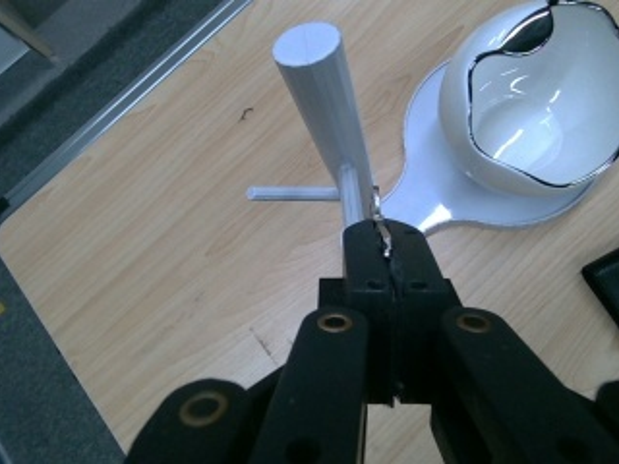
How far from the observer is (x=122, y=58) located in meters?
1.184

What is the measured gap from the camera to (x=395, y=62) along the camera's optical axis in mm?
393

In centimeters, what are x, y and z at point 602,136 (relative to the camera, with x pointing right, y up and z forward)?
(21.2, 6.9, 28.8)

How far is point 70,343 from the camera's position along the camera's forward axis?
0.391m

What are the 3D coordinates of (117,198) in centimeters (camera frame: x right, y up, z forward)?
(-18.6, 3.3, 41.7)

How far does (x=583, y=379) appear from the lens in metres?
0.301

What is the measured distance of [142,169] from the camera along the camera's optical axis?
42.0 cm

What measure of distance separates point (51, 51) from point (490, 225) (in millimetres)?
1357

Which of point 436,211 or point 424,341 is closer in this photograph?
point 424,341

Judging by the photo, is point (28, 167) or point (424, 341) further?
point (28, 167)

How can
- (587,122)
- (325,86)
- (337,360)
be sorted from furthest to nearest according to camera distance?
1. (587,122)
2. (325,86)
3. (337,360)

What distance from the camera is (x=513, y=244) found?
0.334 meters

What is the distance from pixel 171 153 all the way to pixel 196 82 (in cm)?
8.0

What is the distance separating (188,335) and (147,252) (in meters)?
0.088

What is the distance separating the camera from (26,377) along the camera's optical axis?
104.0cm

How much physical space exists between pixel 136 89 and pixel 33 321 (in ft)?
2.110

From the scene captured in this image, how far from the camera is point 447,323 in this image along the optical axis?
0.073m

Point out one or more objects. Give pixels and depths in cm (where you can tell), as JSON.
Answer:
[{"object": "upright post", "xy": [318, 91], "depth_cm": 12.6}, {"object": "white bowl", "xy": [546, 95], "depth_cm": 33.2}, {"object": "small metal ring", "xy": [376, 209]}]
